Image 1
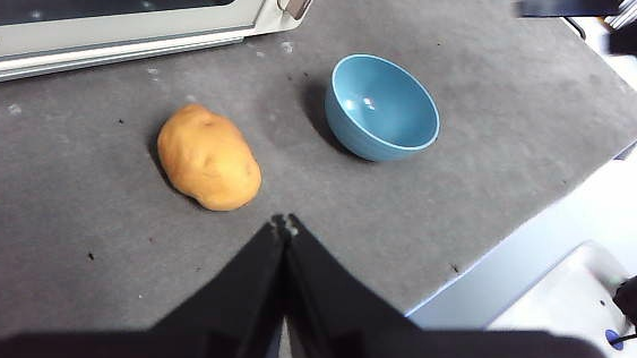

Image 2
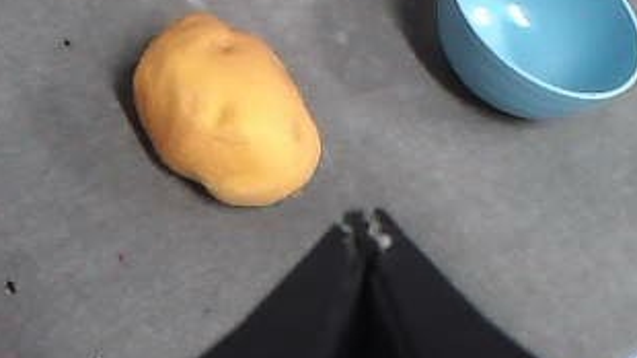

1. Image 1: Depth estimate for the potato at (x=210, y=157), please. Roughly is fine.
39 cm
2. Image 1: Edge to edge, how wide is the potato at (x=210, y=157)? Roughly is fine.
7 cm
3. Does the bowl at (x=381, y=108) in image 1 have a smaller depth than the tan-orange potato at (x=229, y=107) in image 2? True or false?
False
